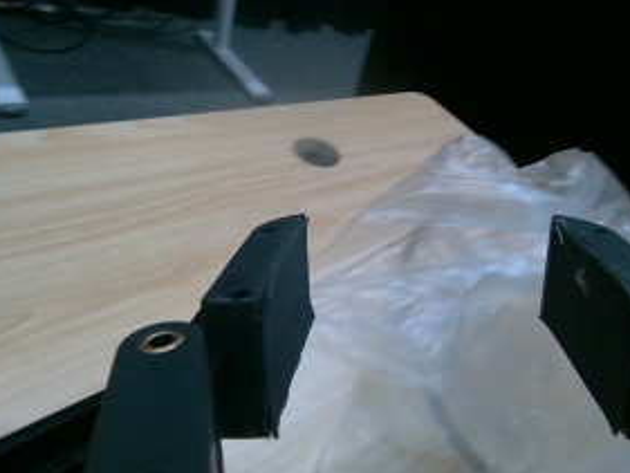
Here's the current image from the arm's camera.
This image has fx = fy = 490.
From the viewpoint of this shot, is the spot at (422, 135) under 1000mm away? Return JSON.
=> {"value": true}
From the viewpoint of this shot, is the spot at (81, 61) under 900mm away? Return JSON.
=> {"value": false}
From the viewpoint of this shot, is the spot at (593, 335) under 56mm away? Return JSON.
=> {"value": false}
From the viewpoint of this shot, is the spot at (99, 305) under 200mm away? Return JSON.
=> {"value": false}
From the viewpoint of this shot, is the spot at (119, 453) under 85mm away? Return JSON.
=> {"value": true}
